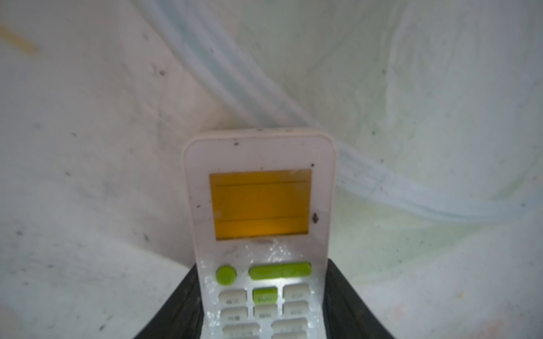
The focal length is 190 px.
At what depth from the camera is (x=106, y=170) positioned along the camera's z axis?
0.073 meters

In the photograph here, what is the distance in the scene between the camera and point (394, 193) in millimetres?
106

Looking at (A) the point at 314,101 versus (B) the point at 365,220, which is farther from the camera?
(B) the point at 365,220

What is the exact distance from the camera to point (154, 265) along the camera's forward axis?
90 mm

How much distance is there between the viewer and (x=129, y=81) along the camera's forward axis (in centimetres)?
6.6

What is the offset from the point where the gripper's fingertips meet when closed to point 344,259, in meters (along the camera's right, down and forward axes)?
(0.049, 0.003, 0.020)

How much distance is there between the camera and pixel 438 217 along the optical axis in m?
0.119

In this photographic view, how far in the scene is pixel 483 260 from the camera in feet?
0.476

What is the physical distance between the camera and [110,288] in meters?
0.089

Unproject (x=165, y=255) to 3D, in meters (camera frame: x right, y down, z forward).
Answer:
(-0.046, 0.041, 0.090)

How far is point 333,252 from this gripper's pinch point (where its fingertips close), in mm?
44

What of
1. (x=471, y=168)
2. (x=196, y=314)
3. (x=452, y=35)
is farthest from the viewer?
(x=471, y=168)

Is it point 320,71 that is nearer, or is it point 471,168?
point 320,71

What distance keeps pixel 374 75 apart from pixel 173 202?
0.101m

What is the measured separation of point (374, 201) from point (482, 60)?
3.16 inches

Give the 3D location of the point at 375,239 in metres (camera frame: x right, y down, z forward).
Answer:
(0.067, 0.043, 0.114)

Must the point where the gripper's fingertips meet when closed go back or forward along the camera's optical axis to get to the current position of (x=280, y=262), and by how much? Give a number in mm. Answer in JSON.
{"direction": "back", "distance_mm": 23}

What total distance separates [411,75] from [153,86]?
10.8cm

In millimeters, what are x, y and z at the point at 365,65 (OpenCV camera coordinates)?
(43, -39, 81)

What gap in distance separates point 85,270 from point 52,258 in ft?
0.042

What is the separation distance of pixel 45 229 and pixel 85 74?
0.061m

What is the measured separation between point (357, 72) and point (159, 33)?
0.077 meters

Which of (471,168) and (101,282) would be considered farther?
(471,168)

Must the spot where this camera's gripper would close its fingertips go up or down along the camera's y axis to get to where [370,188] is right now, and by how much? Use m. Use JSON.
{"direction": "up", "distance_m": 0.038}

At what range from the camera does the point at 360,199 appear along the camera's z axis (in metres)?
0.102

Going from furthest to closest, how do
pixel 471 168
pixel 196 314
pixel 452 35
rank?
pixel 471 168, pixel 452 35, pixel 196 314

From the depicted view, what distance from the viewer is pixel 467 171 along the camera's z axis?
0.112m
